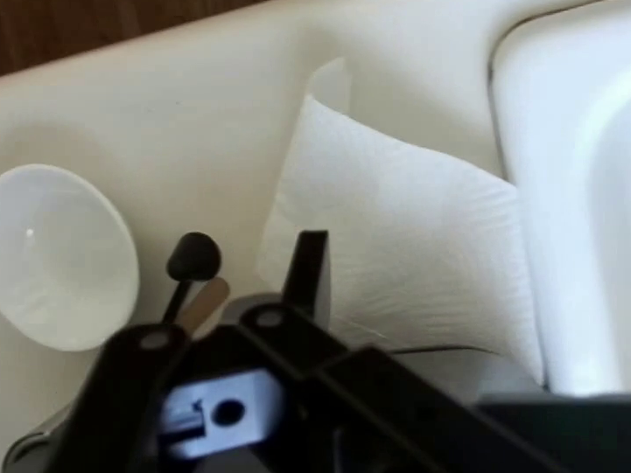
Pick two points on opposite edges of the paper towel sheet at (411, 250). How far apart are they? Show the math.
True size ≈ 18.5 cm
Endpoints: (286, 158), (538, 344)
Size in the image = √((538 - 286)² + (344 - 158)²) = 313 px
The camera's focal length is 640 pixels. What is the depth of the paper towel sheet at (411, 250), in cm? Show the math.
Distance = focal length · true size / size in the image = 640 · 18.5 / 313 = 37.8 cm
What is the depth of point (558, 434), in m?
0.089
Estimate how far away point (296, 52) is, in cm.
39.2
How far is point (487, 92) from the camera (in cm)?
36.5
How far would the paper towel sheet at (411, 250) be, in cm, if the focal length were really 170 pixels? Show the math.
Distance = focal length · true size / size in the image = 170 · 18.5 / 313 = 10.0 cm
